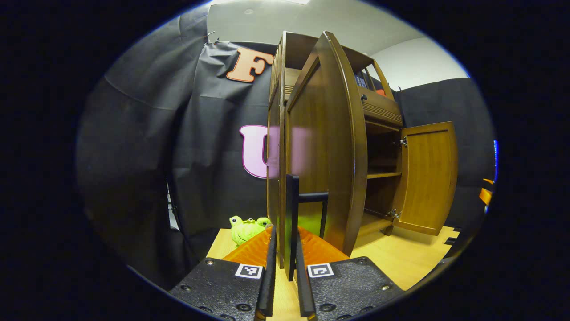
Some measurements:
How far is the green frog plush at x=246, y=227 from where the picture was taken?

Roughly 386mm from the viewpoint.

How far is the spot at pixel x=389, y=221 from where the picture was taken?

Roughly 503mm from the viewpoint.

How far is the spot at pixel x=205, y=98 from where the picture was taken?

Roughly 516mm from the viewpoint.

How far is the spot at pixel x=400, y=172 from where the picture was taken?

Roughly 465mm from the viewpoint.

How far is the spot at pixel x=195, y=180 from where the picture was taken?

Roughly 491mm from the viewpoint.

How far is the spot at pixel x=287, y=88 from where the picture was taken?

Roughly 336mm from the viewpoint.

